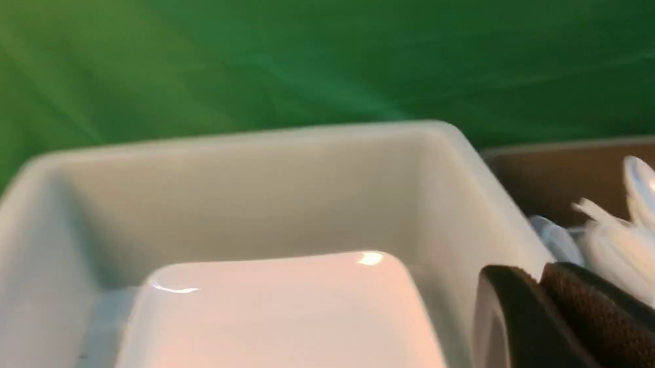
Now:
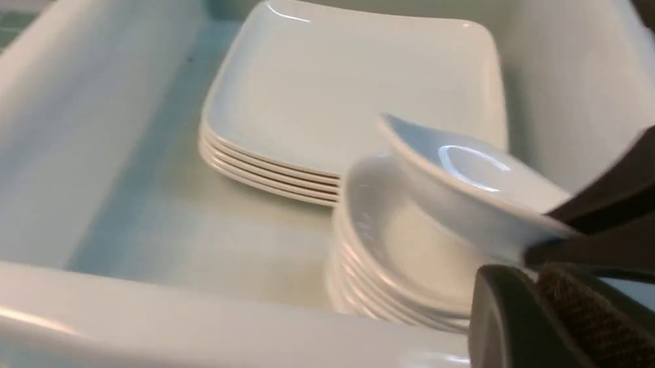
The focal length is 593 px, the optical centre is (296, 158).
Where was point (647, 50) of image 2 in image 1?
hidden
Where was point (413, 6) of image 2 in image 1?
[315, 235]
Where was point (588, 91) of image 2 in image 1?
hidden
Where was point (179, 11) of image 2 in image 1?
[56, 308]
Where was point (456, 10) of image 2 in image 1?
[359, 230]
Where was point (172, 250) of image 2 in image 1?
out of view
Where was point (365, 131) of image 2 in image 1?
out of view
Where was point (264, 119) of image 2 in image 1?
out of view
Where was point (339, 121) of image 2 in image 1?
out of view
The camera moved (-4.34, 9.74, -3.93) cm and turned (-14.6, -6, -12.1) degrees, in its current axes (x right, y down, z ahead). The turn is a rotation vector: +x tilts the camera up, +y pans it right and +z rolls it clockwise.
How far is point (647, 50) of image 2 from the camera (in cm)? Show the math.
In image 1: hidden, so can't triangulate
Depth ≈ 38.7 cm
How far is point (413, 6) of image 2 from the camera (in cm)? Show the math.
In image 1: (315, 235)
Lens distortion: small
Corrected for the turn = (315, 235) rotated by (14.6, 6, 12.1) degrees = (377, 93)
Shift in y = 93 - 6 = 87 px
Pixels from centre = 93 - 158 = -65 px
Depth = (focal length * move down - pixels from centre * move ahead) / shift = (593 * 9.74 - (-65) * (-3.93)) / 87 = (5775.82 - 255.45) / 87 = 5520.37 / 87 = 63.5 cm
